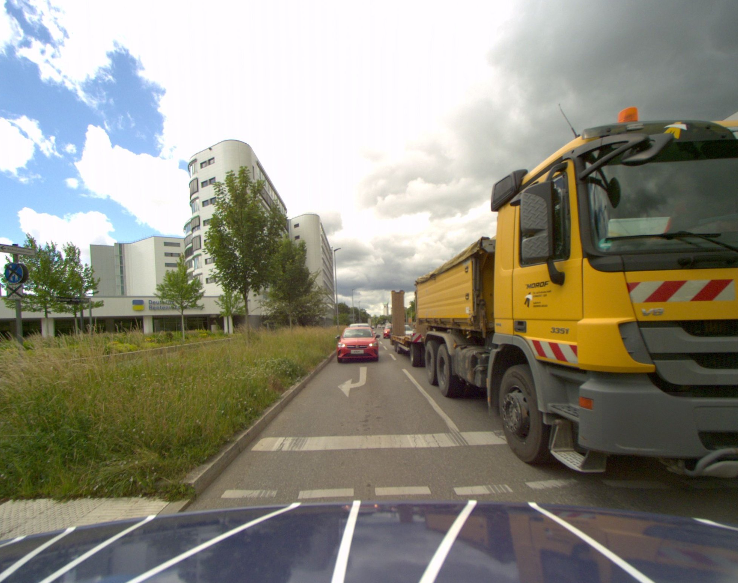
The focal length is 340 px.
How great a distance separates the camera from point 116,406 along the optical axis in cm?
439

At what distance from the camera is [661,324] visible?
258 cm

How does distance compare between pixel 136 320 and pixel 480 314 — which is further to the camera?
pixel 136 320

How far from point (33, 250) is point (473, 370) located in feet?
79.5

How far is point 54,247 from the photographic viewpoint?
19.6 metres

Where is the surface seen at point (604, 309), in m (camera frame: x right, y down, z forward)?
(1.73, 0.15, 2.59)

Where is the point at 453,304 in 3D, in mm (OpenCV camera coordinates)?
(1393, 237, 5736)

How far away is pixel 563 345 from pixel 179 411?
3919 mm

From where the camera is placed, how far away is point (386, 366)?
1292 cm

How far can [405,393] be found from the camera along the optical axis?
25.7ft

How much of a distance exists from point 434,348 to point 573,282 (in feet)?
18.7

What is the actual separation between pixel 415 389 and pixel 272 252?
25.0ft

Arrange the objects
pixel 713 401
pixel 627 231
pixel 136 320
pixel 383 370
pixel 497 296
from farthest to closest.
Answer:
pixel 136 320 → pixel 383 370 → pixel 627 231 → pixel 497 296 → pixel 713 401

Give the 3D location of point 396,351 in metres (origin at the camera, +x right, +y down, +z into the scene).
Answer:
(1.43, 3.31, 18.48)

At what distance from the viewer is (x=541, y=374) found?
308 cm

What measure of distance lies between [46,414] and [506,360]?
5.76m

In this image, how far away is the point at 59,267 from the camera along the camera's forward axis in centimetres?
1972

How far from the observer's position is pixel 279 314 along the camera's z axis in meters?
29.2

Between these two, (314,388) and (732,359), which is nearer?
(732,359)

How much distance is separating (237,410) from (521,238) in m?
4.32

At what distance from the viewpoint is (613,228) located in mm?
4391

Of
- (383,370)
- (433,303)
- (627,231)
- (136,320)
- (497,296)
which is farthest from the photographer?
(136,320)
